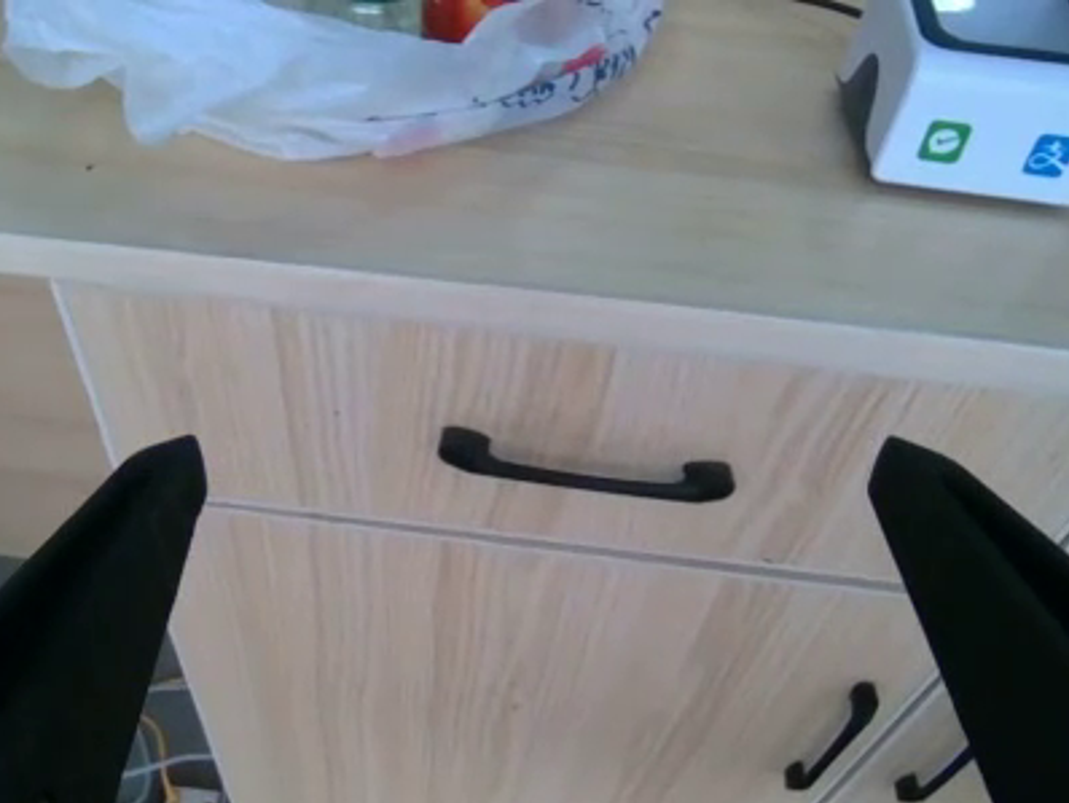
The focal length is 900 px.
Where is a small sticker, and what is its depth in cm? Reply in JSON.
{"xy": [949, 132], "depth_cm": 36.7}
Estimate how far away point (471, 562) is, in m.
0.438
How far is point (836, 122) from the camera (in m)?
0.423
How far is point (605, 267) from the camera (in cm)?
33.3
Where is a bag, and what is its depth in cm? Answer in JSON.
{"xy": [299, 84], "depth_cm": 32.8}
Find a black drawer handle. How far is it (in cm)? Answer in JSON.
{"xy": [866, 702], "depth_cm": 49.0}
